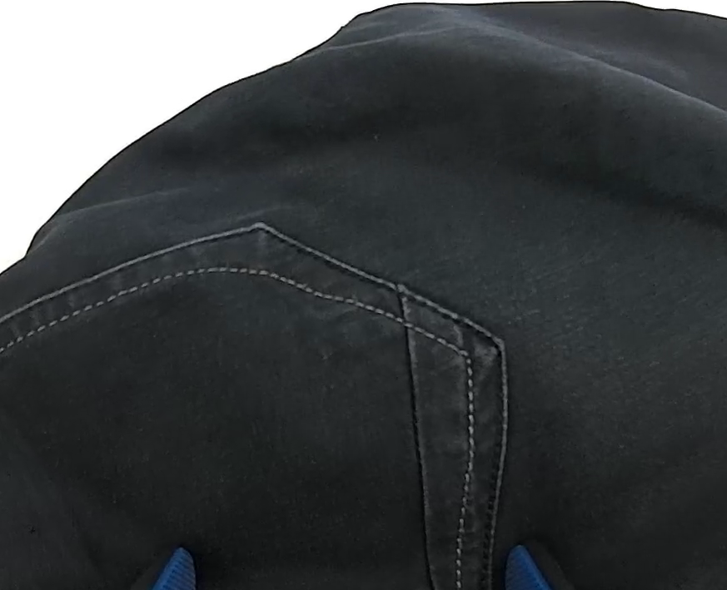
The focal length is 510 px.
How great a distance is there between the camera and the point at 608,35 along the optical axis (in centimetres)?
17.7

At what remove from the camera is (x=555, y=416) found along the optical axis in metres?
0.110

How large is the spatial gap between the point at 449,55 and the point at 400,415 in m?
0.114

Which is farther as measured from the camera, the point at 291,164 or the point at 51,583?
the point at 291,164

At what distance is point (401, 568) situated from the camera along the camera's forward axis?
10.9 cm

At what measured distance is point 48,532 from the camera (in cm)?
11.3

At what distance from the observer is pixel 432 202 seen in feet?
0.454

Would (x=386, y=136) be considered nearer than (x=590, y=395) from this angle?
No

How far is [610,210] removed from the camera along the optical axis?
133 mm

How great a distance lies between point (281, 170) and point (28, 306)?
8.4 centimetres

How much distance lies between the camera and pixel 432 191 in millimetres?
141

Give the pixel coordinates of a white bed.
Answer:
(197, 5)

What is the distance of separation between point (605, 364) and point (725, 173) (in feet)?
0.261

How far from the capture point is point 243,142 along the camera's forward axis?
0.157 metres

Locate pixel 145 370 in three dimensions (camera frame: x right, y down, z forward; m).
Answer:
(-0.056, 0.018, 0.123)

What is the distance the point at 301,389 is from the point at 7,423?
0.298ft

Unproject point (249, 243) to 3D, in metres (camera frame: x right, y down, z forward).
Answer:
(-0.029, -0.014, 0.131)
